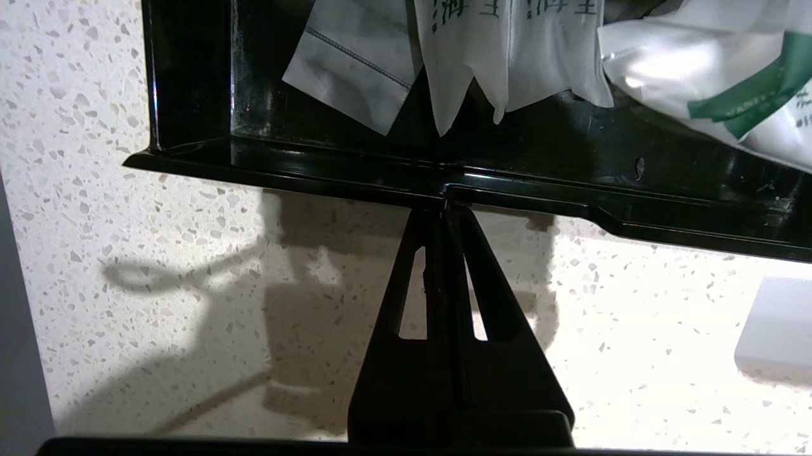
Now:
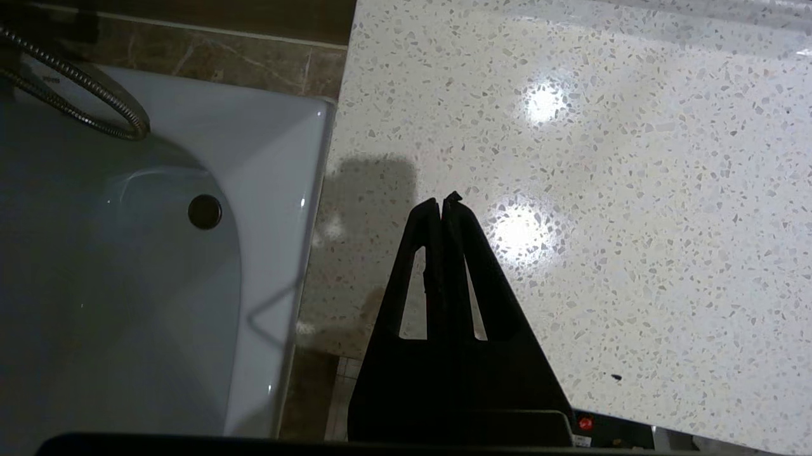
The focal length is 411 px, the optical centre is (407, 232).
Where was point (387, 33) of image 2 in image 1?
[43, 97]
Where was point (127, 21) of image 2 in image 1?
out of view
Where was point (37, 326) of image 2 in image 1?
out of view
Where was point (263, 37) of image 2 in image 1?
out of view
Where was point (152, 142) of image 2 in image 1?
out of view
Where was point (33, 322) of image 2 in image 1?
out of view
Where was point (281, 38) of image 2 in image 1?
out of view
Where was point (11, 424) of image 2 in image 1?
out of view
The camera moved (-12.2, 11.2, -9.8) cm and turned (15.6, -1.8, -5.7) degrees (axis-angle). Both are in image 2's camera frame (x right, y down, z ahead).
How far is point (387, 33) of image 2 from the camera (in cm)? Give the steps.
Match in image 1: (43, 97)
Lens distortion: small
With the camera's turn undone = (43, 97) rotated by (-15.6, 1.8, 5.7) degrees = (94, 184)
Parallax in x = 94 − 387 = -293 px
Pixels from centre = 94 − 407 = -313 px
Depth = (focal length × move right − pixels from centre × move ahead) / parallax = (411 × (-12.2) − (-313) × (-9.8)) / (-293) = (-5014.2 − 3067.4) / (-293) = -8081.6 / (-293) = 27.6 cm
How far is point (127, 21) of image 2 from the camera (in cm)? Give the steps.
Match in image 1: out of view, so can't triangulate
Depth ≈ 58.1 cm
